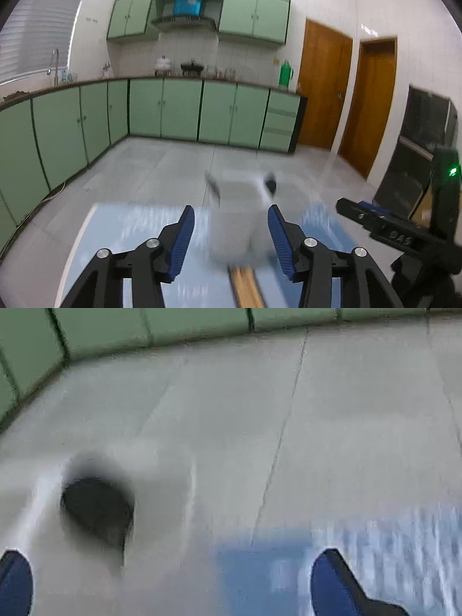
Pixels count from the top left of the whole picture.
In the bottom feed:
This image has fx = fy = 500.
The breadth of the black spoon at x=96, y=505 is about 0.04 m.
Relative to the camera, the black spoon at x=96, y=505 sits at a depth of 0.23 m.
